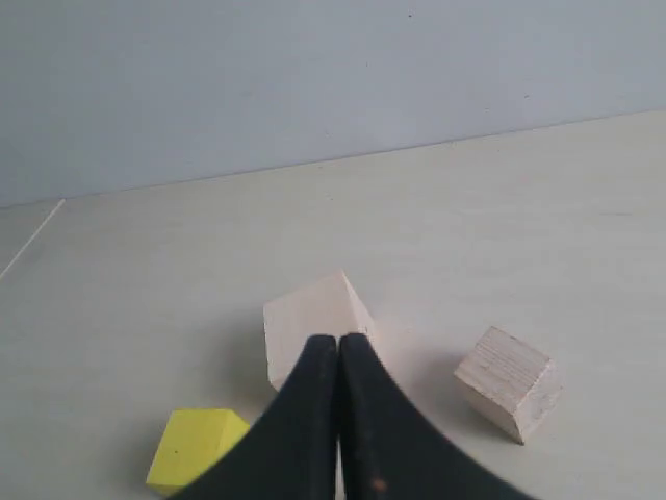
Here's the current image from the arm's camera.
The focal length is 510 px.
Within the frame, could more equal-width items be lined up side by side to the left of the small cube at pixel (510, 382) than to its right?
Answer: yes
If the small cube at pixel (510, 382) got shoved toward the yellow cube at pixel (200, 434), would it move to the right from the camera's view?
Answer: no
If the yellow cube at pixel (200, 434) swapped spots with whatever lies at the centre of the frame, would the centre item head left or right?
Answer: left
